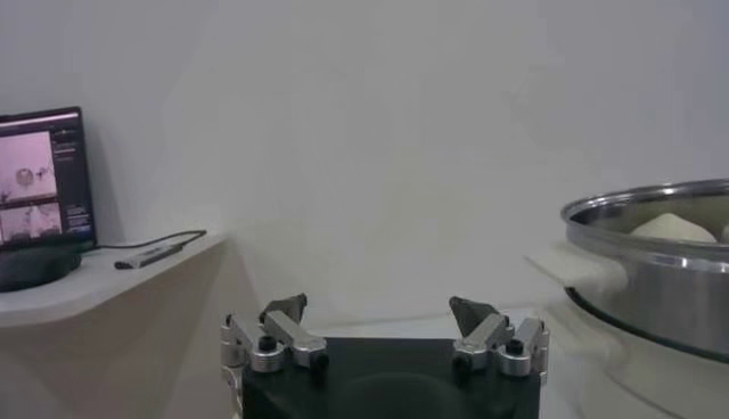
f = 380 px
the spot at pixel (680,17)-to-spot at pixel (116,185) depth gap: 124 millimeters
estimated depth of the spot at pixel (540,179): 631 millimeters
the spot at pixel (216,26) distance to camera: 653 millimeters
